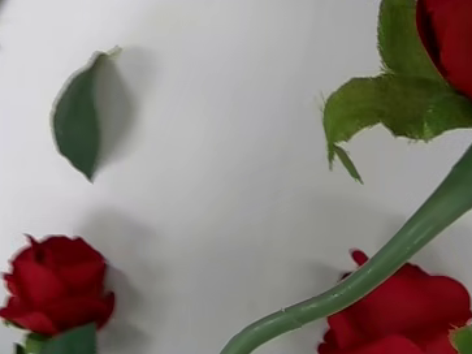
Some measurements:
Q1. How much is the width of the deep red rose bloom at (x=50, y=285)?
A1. 0.064 meters

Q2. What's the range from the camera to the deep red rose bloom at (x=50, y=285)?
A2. 0.333 meters

